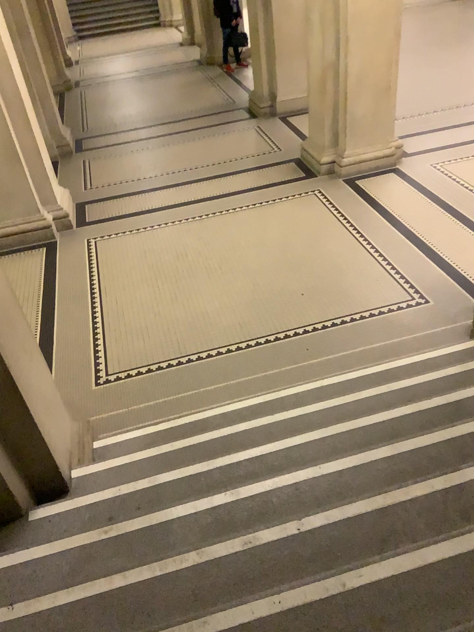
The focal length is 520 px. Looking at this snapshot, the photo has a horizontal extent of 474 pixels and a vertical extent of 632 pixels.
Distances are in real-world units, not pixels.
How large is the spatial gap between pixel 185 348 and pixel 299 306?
103 cm

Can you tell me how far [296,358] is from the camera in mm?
3941

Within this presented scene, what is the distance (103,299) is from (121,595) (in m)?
3.25

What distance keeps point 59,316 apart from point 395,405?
10.0ft

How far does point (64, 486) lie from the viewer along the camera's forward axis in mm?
2744

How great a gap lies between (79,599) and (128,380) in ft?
7.07

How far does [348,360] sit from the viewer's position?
12.5 feet

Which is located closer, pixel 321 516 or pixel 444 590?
pixel 444 590

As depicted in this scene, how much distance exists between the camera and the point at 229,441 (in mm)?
2922

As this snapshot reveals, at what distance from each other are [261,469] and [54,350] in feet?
7.98

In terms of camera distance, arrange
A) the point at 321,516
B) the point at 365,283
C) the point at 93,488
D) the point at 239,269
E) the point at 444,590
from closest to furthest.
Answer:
the point at 444,590 < the point at 321,516 < the point at 93,488 < the point at 365,283 < the point at 239,269

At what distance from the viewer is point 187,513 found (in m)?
2.28

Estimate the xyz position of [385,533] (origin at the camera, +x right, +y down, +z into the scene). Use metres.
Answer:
(0.55, 0.82, 1.92)

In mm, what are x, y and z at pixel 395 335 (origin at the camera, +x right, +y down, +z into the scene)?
(1217, 203, 3992)

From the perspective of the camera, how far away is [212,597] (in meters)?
1.81

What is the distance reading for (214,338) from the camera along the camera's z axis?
4.21m

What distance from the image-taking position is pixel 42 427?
2.52 metres

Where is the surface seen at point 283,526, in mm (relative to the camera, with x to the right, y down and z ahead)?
(187, 844, 2033)

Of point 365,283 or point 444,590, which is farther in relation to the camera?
point 365,283

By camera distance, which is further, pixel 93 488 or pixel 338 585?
pixel 93 488

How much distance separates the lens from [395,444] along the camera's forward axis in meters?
2.49

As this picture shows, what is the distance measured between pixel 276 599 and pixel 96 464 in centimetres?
162

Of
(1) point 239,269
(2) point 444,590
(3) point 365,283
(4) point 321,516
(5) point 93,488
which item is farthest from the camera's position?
(1) point 239,269
